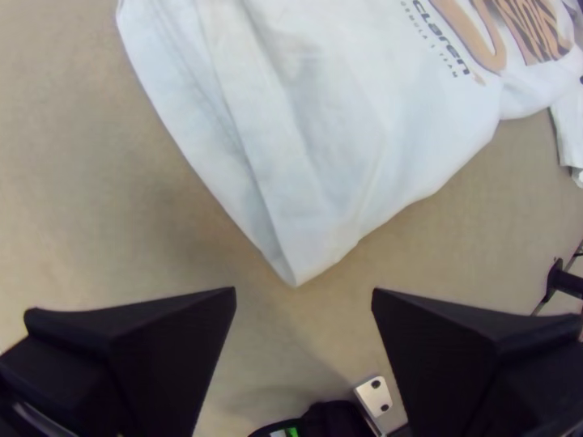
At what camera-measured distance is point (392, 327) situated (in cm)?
8.4

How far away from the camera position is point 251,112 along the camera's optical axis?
5.62 inches

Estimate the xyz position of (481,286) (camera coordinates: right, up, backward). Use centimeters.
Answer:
(17.3, -6.1, -20.7)

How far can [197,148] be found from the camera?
0.458ft

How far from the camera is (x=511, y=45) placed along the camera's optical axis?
0.606ft

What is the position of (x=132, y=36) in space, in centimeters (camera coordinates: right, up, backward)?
(-9.5, 10.7, -11.9)

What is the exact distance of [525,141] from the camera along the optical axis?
20.1 cm

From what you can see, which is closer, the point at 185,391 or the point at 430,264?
the point at 185,391

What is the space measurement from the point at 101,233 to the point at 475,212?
0.265 meters

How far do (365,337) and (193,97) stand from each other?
19.1 centimetres

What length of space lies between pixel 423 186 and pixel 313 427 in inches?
7.36

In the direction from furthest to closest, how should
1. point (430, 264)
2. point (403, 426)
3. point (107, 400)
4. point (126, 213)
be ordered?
point (403, 426) > point (430, 264) > point (126, 213) > point (107, 400)

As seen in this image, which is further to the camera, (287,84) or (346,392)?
(346,392)

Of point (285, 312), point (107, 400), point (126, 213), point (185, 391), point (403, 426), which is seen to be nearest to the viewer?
point (107, 400)

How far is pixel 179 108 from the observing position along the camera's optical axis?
5.27 inches

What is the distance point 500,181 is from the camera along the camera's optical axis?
0.643 feet

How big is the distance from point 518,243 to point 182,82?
31.9 centimetres

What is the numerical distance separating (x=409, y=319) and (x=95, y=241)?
0.160 metres

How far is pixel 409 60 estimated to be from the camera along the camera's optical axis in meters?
0.155

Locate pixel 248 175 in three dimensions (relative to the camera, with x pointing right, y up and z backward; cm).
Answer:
(-2.3, 2.3, -14.7)

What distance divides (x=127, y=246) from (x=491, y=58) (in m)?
0.319

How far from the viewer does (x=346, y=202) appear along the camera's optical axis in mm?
150
